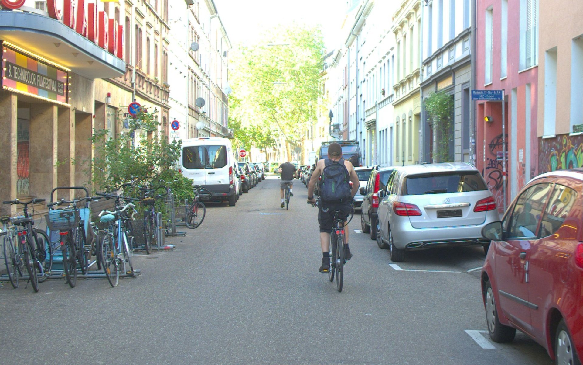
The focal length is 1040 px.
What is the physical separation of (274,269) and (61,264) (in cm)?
300

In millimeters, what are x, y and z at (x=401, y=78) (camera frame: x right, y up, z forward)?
(5907, 5241, 54710)

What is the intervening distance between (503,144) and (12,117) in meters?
13.4

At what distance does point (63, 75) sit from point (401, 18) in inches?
1188

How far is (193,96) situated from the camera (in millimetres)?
66239

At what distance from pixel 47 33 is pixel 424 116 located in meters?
25.3

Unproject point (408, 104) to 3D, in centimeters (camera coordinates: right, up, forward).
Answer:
(584, 363, 5094)

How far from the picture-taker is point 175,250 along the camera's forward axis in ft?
60.8

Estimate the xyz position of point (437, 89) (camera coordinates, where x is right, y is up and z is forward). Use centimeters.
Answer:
(576, 346, 4048)

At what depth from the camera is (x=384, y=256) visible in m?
18.1

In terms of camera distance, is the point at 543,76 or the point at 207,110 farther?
the point at 207,110

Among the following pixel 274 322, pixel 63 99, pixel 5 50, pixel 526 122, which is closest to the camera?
pixel 274 322

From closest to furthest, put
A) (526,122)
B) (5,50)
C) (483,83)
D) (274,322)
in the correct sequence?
(274,322) → (5,50) → (526,122) → (483,83)

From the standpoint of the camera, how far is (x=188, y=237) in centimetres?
2202

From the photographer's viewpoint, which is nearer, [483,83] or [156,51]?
[483,83]

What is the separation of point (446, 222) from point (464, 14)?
66.7 ft

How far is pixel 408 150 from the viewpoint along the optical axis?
50851 millimetres

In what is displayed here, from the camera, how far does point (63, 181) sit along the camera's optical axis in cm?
2781

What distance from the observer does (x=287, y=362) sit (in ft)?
26.6

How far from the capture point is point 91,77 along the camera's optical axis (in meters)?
31.3

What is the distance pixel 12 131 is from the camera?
23.6m

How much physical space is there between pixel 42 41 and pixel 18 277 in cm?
1122
